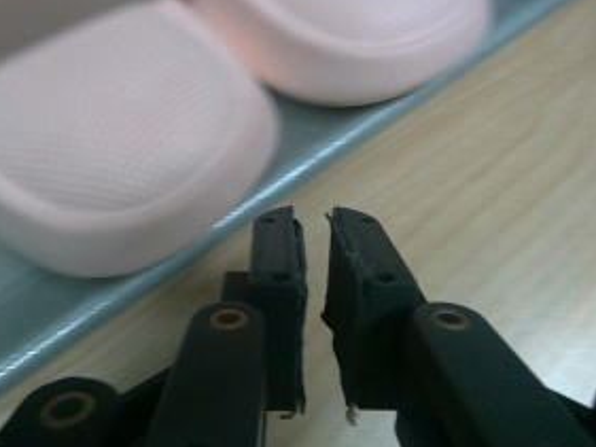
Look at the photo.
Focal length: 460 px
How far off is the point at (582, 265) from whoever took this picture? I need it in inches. The depth is 5.9 in.
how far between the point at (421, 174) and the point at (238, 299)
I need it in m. Approximately 0.098 m.
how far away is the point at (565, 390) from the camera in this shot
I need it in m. The point at (565, 390) sits about 0.134 m away.
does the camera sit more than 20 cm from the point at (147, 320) No
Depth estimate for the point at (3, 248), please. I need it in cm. Roughly 13.3 cm from the viewpoint.
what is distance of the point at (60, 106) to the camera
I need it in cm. Roughly 12.1 cm from the viewpoint.
